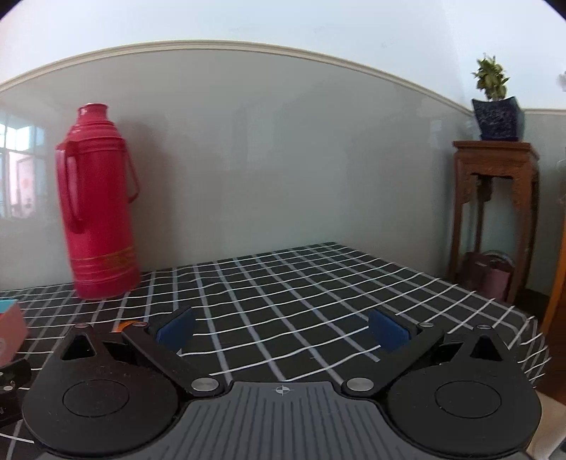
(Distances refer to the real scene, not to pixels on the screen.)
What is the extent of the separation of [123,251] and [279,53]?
0.61 meters

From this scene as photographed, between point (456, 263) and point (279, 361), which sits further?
point (456, 263)

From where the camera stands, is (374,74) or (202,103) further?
(374,74)

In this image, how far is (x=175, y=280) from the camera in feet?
1.55

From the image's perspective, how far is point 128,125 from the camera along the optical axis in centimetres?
47.3

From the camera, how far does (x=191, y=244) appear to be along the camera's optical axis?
58.1 centimetres

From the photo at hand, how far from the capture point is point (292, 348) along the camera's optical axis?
27.0 cm

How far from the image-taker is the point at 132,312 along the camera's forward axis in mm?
346

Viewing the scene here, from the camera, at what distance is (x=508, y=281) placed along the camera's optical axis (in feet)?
2.10

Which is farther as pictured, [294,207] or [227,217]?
[294,207]

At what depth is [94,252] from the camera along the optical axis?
0.37 meters

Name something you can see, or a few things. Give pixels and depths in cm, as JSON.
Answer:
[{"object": "wooden stand", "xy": [493, 160], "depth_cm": 63.2}, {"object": "checked tablecloth", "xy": [283, 283], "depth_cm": 45.0}]

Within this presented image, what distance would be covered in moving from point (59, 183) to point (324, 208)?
622mm

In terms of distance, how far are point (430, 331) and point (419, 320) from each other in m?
0.26

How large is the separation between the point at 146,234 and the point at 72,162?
0.25 meters

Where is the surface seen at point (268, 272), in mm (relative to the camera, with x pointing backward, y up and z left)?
(-506, -55, 26)

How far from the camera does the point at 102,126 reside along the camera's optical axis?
352 mm

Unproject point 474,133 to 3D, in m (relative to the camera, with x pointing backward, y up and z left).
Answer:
(-0.983, 0.558, -0.972)
